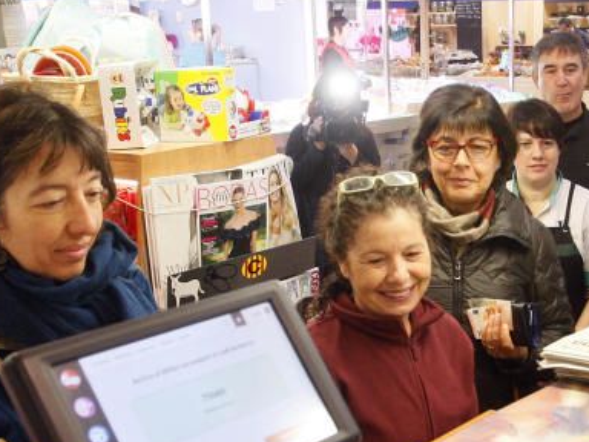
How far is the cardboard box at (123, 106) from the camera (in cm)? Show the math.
Edge pixels: (117, 64), (125, 149)
Actual span ~ 30.2 cm
Span in pixels = sqrt((125 - 117)**2 + (149 - 64)**2) = 85 px
Focal length ~ 970 px
Distance from the camera = focal length * actual span / span in pixels = 970 * 30.2 / 85 = 344.6 cm
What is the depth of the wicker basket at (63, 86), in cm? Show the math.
Edge pixels: (3, 77), (104, 126)
Actual span ~ 39.3 cm
Span in pixels = sqrt((104 - 3)**2 + (126 - 77)**2) = 112 px
Distance from the camera = focal length * actual span / span in pixels = 970 * 39.3 / 112 = 340.4 cm
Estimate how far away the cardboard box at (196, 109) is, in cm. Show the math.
Edge pixels: (156, 93), (238, 93)
Actual span ~ 30.5 cm
Span in pixels = 238 - 156 = 82 px
Distance from the camera = focal length * actual span / span in pixels = 970 * 30.5 / 82 = 360.8 cm
